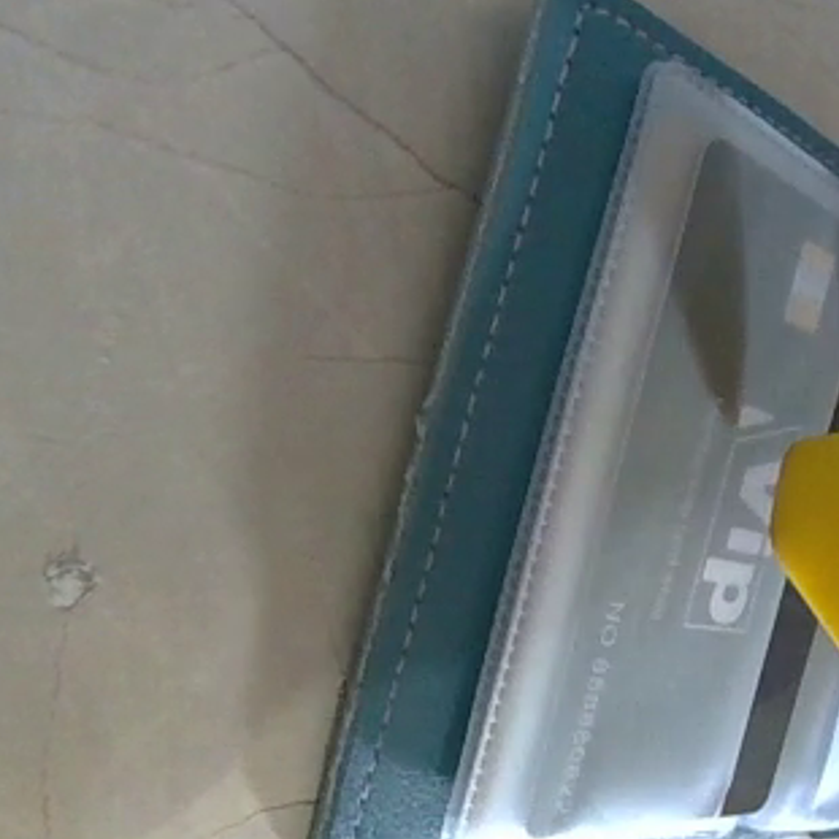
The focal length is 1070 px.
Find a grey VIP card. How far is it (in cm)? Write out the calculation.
Position in the image: (769, 277)
Edges: (607, 820), (791, 186)
Span in the image = √((791 − 607)² + (820 − 186)²) = 660 px
Real span ≈ 8.4 cm
Distance from the camera = focal length × real span / span in the image = 1070 × 8.4 / 660 = 13.6 cm
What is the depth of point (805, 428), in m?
0.15
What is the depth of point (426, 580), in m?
0.12
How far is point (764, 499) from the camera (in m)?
0.14
